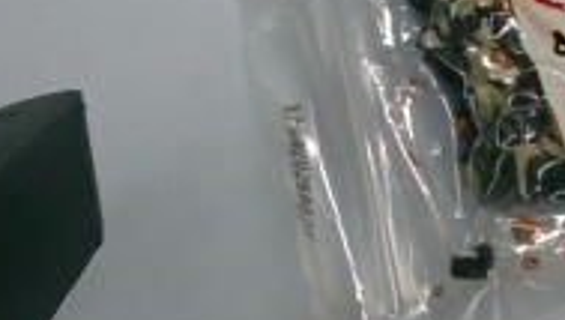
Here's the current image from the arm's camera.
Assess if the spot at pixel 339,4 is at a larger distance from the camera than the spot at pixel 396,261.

Yes.

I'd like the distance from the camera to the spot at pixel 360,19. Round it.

18 cm.

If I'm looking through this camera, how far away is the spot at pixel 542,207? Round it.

About 15 cm from the camera.

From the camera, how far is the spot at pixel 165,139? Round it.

17 cm, roughly.

